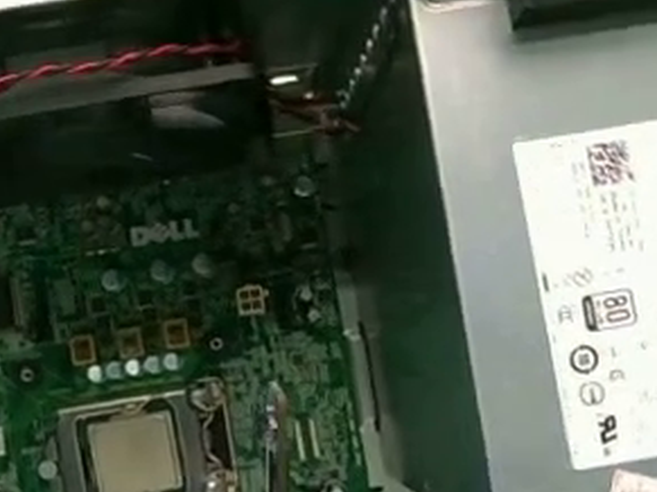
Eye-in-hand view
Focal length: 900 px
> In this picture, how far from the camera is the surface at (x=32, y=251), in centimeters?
34.1
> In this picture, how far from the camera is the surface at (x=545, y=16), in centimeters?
22.1
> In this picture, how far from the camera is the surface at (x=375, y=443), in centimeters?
35.5
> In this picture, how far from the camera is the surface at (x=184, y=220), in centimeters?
35.1
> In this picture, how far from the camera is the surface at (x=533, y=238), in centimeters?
21.8
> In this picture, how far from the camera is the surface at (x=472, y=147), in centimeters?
22.0
